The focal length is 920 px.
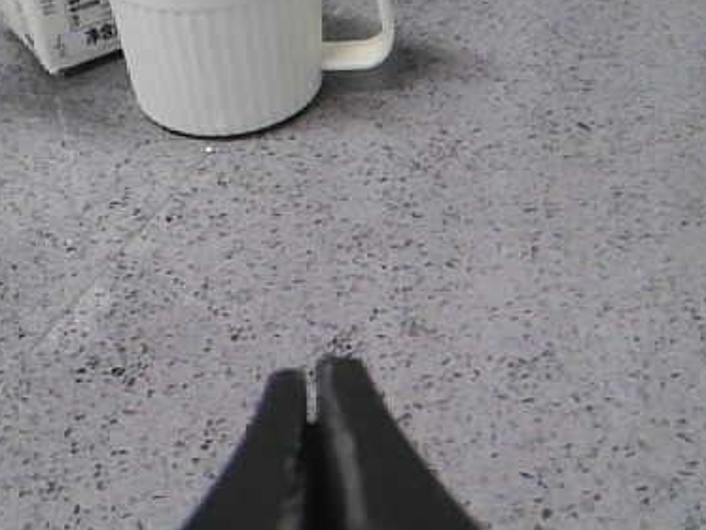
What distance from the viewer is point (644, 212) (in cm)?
29.6

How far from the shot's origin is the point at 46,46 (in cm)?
36.0

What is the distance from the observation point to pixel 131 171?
0.328 m

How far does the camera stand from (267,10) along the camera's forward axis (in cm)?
30.1

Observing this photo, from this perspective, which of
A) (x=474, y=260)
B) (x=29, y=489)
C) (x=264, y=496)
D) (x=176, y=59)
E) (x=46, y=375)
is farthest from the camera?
(x=176, y=59)

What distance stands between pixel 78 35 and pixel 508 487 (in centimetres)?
24.8

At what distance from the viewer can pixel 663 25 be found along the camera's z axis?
0.380m

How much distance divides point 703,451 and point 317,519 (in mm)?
165

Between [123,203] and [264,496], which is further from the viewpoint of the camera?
[123,203]

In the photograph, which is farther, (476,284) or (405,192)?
(405,192)

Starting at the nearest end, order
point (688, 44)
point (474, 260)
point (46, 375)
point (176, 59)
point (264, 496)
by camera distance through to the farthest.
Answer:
1. point (264, 496)
2. point (46, 375)
3. point (474, 260)
4. point (176, 59)
5. point (688, 44)

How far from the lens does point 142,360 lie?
26.1 centimetres

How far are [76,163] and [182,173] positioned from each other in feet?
0.138

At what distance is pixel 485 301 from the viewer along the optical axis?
0.888 ft

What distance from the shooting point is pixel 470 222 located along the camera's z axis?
0.971 ft

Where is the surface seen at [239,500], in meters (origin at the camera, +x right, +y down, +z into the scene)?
(-0.010, 0.021, 0.085)

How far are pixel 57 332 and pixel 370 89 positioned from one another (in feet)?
0.509

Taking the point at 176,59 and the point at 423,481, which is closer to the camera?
the point at 423,481

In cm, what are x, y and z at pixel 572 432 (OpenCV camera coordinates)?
(5.4, 4.1, 23.7)

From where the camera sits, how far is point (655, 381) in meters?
0.248

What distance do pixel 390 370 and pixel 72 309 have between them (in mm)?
98

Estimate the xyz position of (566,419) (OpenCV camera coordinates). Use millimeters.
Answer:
(53, 38, 240)

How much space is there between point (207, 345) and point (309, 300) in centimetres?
3.3
